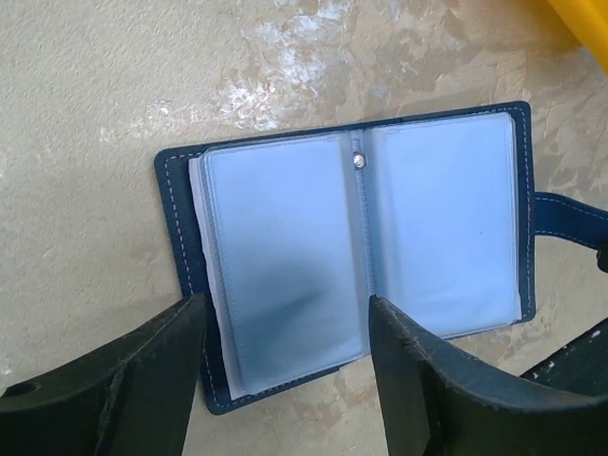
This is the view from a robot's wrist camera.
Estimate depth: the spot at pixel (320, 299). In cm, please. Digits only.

17.2

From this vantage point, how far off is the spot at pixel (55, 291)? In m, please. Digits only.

0.141

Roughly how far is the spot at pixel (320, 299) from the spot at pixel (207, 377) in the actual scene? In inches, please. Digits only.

2.1

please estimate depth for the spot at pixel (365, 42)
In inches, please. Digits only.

7.0

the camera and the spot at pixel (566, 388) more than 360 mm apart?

no

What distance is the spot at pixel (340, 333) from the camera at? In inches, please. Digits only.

7.0

